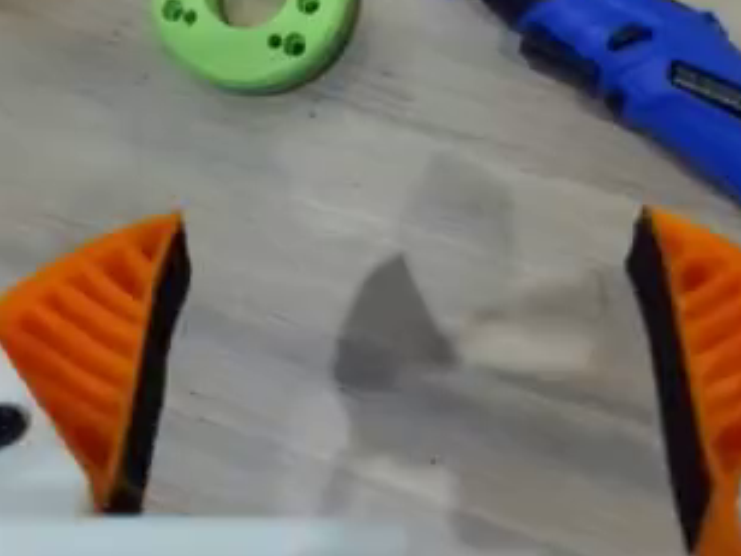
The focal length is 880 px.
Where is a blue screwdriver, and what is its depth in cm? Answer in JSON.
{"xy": [657, 75], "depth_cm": 33.2}
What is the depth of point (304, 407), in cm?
37.8
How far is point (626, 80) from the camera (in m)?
0.34
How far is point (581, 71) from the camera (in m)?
0.35
